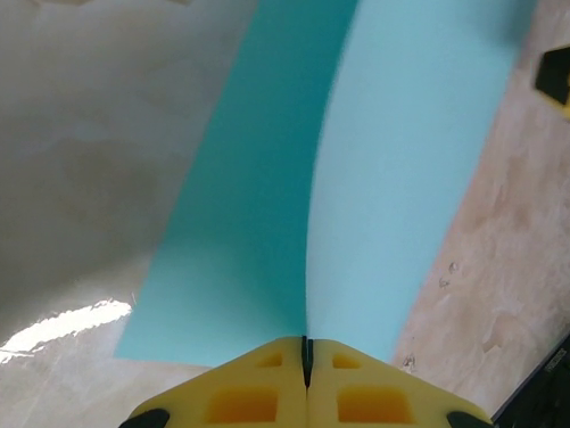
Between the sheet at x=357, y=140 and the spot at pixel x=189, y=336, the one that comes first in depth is the spot at pixel x=189, y=336.
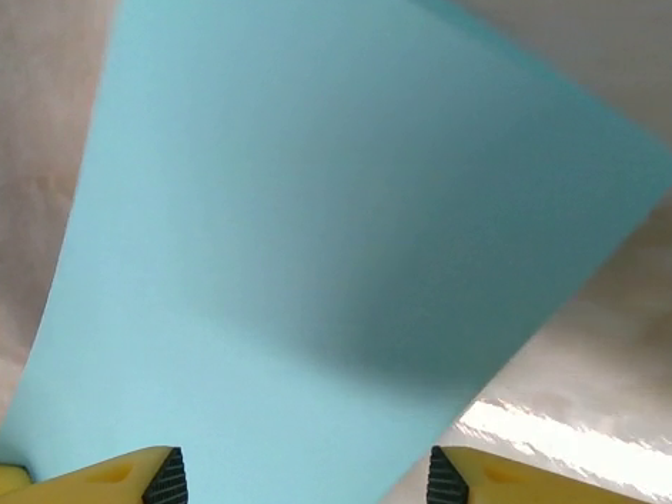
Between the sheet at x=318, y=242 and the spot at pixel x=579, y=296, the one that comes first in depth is the spot at pixel x=579, y=296.
